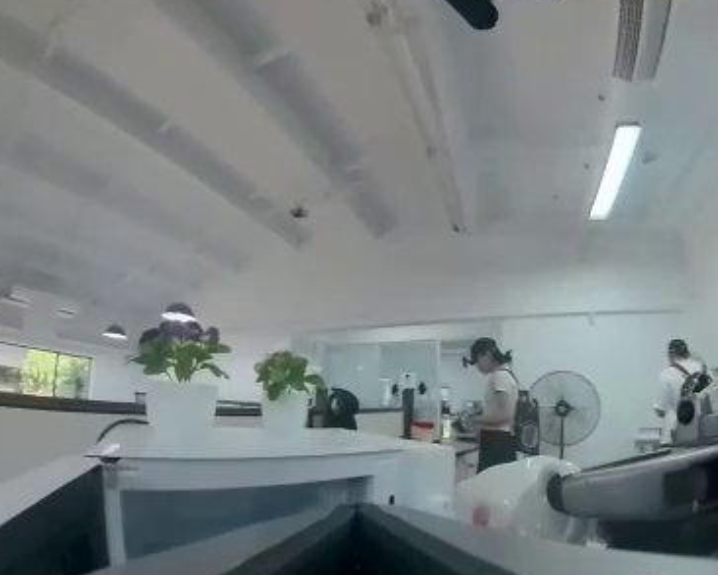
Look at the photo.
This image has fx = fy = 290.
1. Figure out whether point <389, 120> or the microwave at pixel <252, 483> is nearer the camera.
Of the microwave at pixel <252, 483> and point <389, 120>, the camera is closer to the microwave at pixel <252, 483>.
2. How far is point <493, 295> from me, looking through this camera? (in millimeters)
The depth of point <493, 295> is 3590 mm.
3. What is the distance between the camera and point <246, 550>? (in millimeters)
Point <246, 550> lies at roughly 55 mm from the camera.
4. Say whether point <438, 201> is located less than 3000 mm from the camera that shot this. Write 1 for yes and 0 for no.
0
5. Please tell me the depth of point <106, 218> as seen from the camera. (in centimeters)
Point <106, 218> has a depth from the camera of 348.0 cm.
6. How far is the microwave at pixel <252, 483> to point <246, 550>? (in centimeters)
The straight-line distance between the microwave at pixel <252, 483> and point <246, 550> is 22.9 cm.
